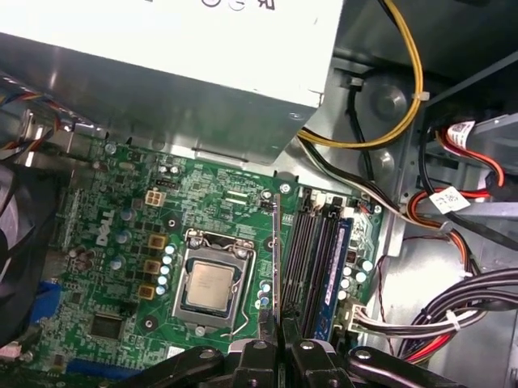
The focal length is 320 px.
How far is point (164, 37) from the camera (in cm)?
9.9
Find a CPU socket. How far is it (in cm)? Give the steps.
Position in the image: (213, 283)
Edges: (204, 326), (222, 235)
Span in pixels = √((222 − 204)² + (326 − 235)²) = 93 px
Physical span ≈ 6.7 cm
Distance = focal length × physical span / span in pixels = 320 × 6.7 / 93 = 23.1 cm
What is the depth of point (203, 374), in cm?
9.2
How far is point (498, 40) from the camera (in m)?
0.19
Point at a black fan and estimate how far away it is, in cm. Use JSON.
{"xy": [27, 189], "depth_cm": 16.4}
